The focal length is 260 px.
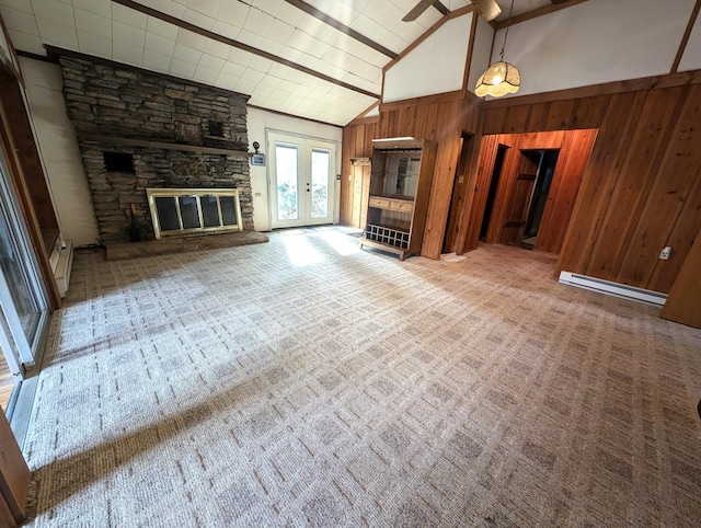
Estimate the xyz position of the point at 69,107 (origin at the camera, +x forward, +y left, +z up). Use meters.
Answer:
(3.36, 3.63, 2.02)

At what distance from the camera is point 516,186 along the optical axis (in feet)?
17.5

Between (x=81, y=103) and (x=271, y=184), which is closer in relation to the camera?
(x=81, y=103)

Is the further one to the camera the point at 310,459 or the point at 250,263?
the point at 250,263

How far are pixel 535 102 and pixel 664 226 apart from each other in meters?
2.13

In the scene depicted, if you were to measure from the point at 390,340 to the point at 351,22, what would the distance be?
13.3 feet

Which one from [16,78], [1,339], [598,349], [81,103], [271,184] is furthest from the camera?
[271,184]

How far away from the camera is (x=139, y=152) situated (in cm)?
384

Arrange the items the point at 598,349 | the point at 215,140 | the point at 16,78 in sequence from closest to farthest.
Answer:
1. the point at 598,349
2. the point at 16,78
3. the point at 215,140

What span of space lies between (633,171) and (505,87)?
1843mm

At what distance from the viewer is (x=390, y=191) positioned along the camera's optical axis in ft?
15.4

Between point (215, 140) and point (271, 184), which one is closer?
point (215, 140)

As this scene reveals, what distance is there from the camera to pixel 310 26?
341cm

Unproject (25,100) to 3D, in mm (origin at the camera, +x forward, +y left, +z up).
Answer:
(3154, 3941, 1987)

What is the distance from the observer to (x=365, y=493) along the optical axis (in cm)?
109

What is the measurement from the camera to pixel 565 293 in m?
3.27

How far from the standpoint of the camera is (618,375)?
6.10 feet

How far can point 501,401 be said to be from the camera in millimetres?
1594

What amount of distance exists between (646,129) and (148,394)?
5.18 m

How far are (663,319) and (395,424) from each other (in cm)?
331

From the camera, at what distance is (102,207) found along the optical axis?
374 cm

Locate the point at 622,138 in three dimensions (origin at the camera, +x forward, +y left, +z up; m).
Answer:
(3.02, -3.16, 1.46)

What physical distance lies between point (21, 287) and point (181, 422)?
76.0 inches
